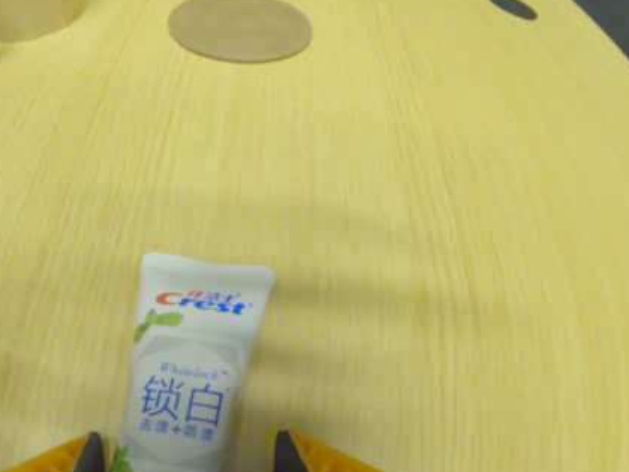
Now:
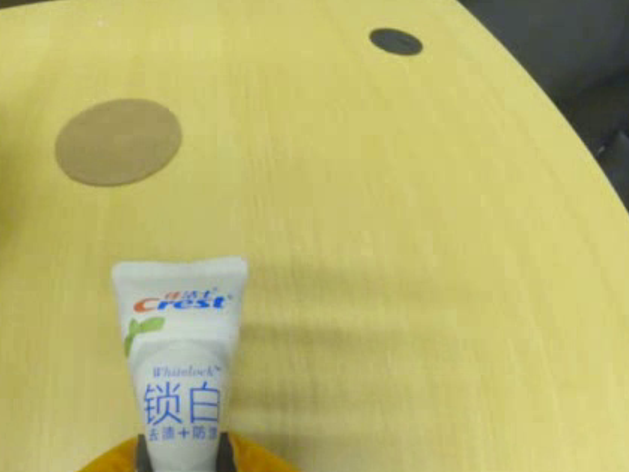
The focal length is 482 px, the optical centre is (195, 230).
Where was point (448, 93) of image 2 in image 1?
[564, 59]
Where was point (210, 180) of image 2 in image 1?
[347, 77]
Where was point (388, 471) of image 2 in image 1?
[537, 418]
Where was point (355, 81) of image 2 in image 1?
[477, 27]
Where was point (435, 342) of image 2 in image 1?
[577, 281]
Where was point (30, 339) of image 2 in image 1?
[122, 208]
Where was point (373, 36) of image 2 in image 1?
out of view
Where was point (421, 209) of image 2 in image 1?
[554, 150]
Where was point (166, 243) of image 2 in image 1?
[302, 126]
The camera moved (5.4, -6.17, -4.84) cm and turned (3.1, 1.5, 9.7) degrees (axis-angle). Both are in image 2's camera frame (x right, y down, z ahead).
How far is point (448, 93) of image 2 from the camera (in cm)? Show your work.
Same point in image 1: (564, 59)
Lens distortion: too large to triangulate
Depth by eye ≈ 35.7 cm
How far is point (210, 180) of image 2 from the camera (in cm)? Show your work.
Same point in image 1: (347, 77)
Lens distortion: too large to triangulate
Depth by eye ≈ 31.0 cm
